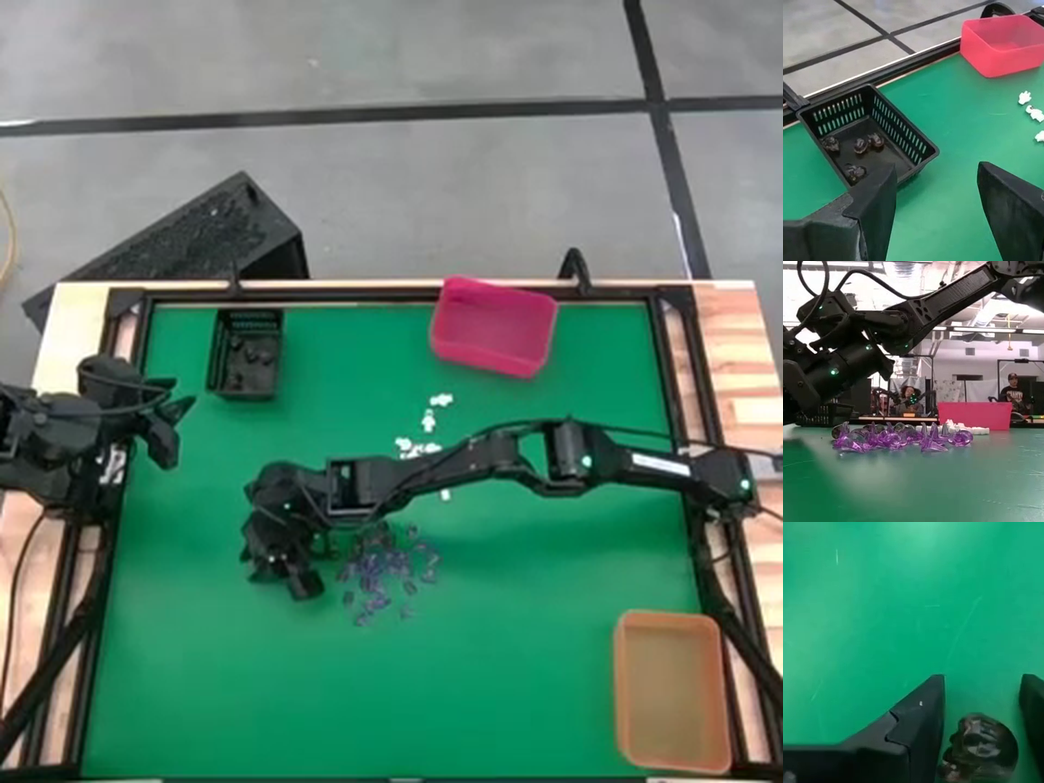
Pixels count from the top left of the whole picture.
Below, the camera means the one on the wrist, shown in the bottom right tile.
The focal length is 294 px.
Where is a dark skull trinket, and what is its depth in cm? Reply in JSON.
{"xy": [979, 750], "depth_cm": 8.6}
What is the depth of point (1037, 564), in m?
0.148
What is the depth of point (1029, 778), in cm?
9.2
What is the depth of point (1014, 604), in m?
0.133
